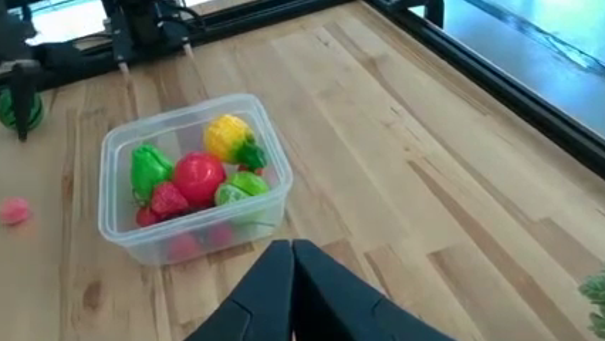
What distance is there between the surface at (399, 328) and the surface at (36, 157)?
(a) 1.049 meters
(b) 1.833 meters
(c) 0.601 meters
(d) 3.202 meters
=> (c)
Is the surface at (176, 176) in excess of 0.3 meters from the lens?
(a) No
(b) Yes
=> (b)
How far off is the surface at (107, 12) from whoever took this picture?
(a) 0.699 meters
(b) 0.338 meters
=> (a)
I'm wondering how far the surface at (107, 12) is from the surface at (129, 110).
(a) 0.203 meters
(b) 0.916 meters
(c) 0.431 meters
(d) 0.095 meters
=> (a)
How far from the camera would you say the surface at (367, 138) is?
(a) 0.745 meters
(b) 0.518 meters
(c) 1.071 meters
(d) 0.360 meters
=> (b)
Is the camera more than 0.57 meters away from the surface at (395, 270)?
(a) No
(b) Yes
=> (a)
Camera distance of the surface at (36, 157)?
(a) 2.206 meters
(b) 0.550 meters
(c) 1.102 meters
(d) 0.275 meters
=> (b)
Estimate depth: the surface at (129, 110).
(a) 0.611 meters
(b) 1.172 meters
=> (a)
